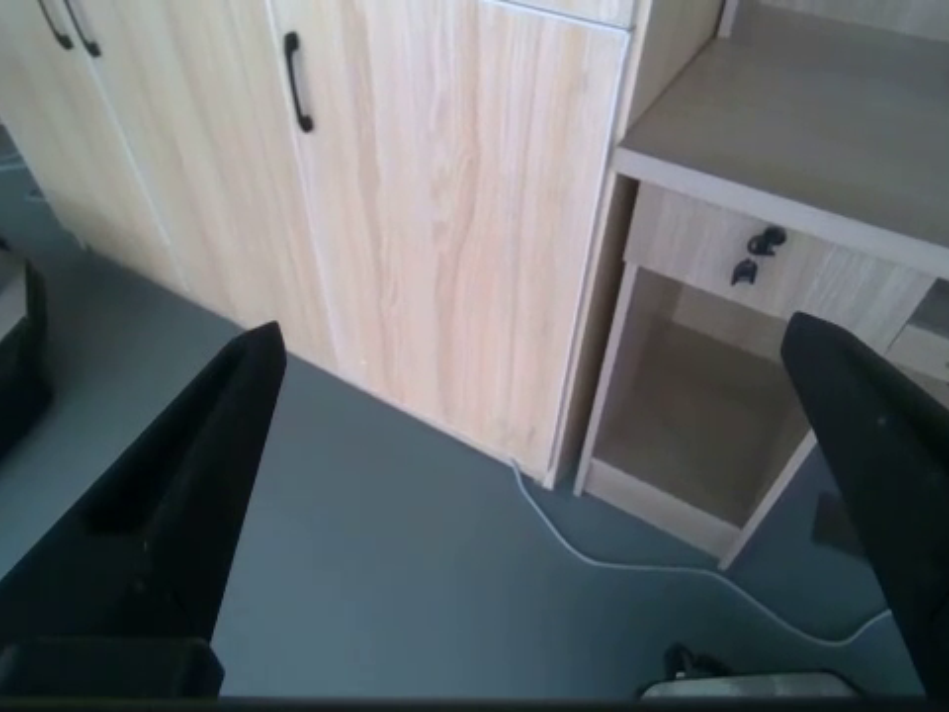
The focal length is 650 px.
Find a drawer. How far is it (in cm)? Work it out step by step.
Position in the image: (823, 279)
Edge pixels: (633, 224), (909, 314)
Size in pixels = sqrt((909 - 633)**2 + (314 - 224)**2) = 290 px
True size ~ 28.6 cm
Distance from the camera = focal length * true size / size in pixels = 650 * 28.6 / 290 = 64.1 cm
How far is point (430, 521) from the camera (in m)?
1.128
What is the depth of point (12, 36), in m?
1.066
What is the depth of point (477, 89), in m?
0.696
